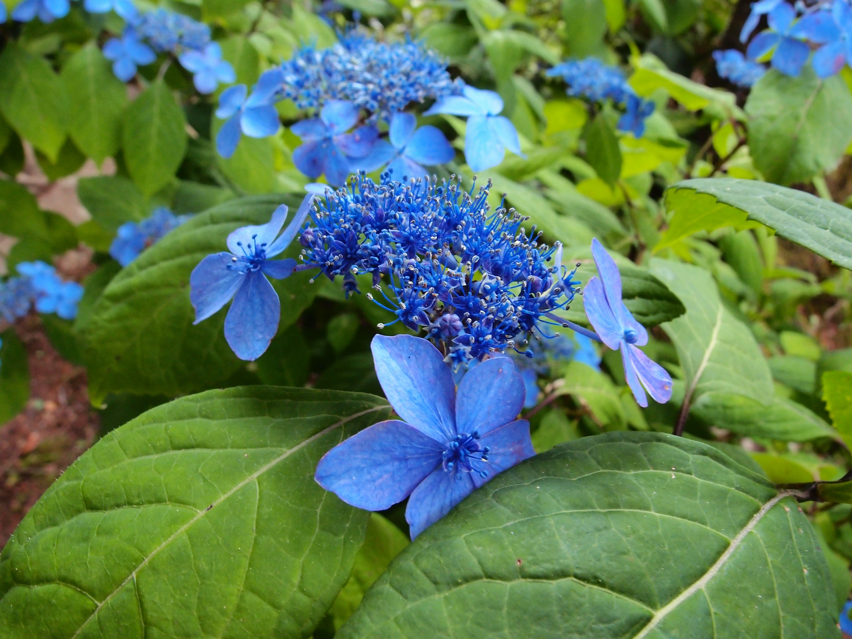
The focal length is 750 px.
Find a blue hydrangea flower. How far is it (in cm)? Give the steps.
Position in the image: (430, 434)
Endpoints: (340, 497), (517, 374)
Apparent size = sqrt((517 - 340)^2 + (497 - 374)^2) = 216 px
Physical size ≈ 3.3 cm
Distance from the camera = focal length * physical size / apparent size = 750 * 3.3 / 216 = 11.5 cm
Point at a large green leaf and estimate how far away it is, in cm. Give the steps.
Position in the image: (165, 314)
Endpoints: (90, 394), (298, 199)
Apparent size = sqrt((298 - 90)^2 + (394 - 199)^2) = 285 px
Physical size ≈ 6.6 cm
Distance from the camera = focal length * physical size / apparent size = 750 * 6.6 / 285 = 17.4 cm
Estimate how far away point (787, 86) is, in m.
0.243
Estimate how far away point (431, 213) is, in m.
0.127
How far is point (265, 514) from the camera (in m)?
0.118
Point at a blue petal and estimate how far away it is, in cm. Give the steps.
Position in the image: (379, 464)
Endpoints: (318, 483), (442, 446)
Apparent size = sqrt((442 - 318)^2 + (483 - 446)^2) = 129 px
Physical size ≈ 2.0 cm
Distance from the camera = focal length * physical size / apparent size = 750 * 2.0 / 129 = 11.6 cm
